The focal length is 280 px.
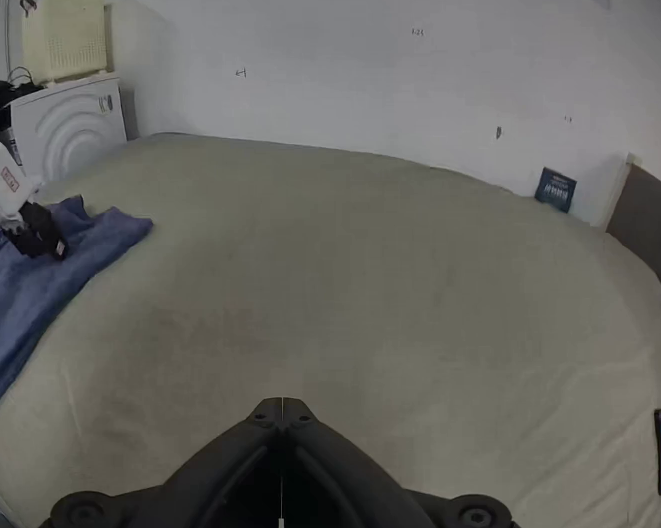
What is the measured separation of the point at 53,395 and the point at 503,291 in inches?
23.11

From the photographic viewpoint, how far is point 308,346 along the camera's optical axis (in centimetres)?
27.2

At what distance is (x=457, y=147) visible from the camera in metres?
0.917

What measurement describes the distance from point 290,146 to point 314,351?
2.731ft

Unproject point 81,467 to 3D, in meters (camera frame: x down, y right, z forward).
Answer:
(0.170, -0.199, 0.127)

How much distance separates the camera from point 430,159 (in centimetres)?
96.5

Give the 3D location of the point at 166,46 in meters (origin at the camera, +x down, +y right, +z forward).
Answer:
(-0.979, -0.665, 0.858)

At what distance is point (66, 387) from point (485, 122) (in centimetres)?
122.2

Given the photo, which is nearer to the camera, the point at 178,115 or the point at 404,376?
the point at 404,376

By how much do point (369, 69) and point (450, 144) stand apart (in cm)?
38.2

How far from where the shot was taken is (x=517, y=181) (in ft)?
3.006

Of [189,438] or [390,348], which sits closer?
[189,438]

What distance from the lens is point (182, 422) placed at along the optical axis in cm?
18.8

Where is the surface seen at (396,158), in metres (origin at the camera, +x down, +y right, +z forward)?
(-0.368, 0.238, 0.946)

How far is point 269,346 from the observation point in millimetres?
267

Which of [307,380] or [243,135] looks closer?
[307,380]

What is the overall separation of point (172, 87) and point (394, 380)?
1375 mm

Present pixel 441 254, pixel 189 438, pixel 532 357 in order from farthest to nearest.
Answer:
pixel 441 254 → pixel 532 357 → pixel 189 438

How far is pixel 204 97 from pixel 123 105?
1.743 feet

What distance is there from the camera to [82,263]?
0.989 ft

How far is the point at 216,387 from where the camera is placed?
0.725 feet

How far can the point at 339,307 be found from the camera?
0.322 meters

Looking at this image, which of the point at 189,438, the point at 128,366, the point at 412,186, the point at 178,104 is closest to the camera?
the point at 189,438
